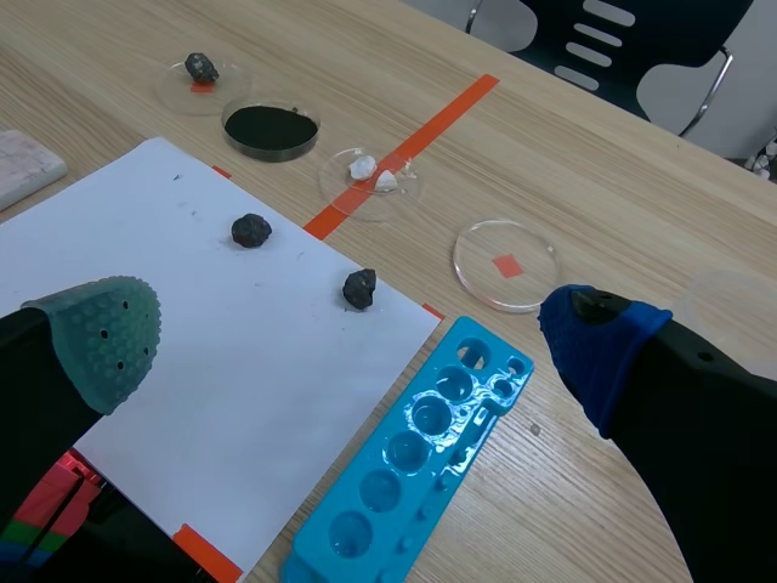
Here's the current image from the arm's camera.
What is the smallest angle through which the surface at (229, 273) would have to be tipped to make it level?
0 deg
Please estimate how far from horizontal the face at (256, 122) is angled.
4 deg
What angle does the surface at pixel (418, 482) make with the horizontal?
4 deg
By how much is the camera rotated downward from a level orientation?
56 deg
